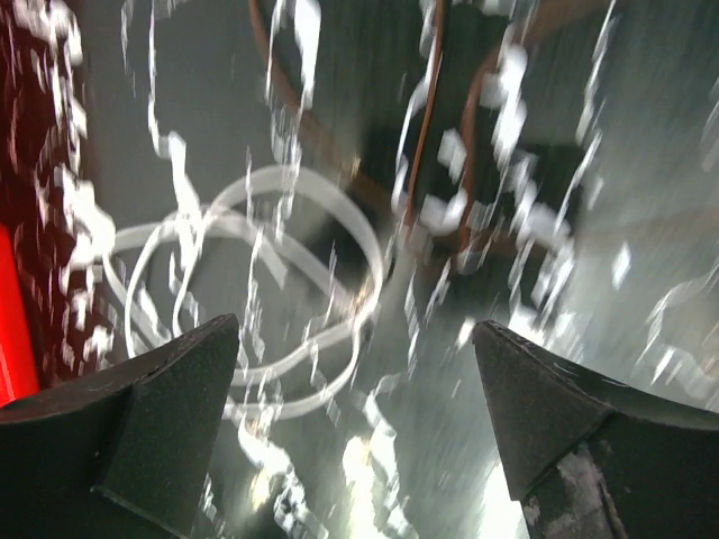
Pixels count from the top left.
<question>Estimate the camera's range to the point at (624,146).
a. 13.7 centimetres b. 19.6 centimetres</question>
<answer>a. 13.7 centimetres</answer>
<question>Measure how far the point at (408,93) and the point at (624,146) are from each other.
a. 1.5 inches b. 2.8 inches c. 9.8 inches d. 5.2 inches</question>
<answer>b. 2.8 inches</answer>
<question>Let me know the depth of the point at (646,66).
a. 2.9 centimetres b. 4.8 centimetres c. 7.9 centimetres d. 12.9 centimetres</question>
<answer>d. 12.9 centimetres</answer>
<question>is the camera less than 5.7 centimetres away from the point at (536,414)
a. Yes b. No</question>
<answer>b. No</answer>
